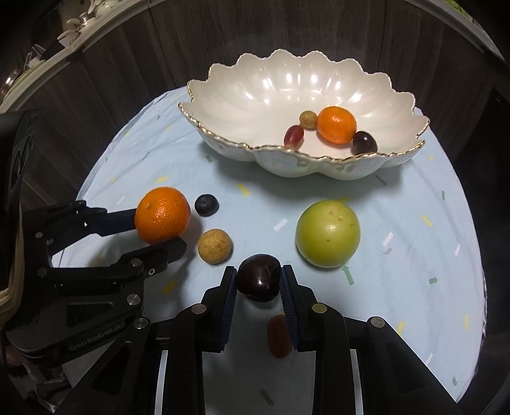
From the camera's viewpoint, the farther of the small tan fruit and the dark plum is the small tan fruit.
The width of the dark blueberry is 0.022 metres.
The small tan fruit is approximately 0.028 metres in width.
The range from the camera to the light blue cloth is 0.132 metres.
Going straight from the red grape at pixel (x=279, y=335) to the green apple at pixel (x=327, y=237) covers 0.071 metres.
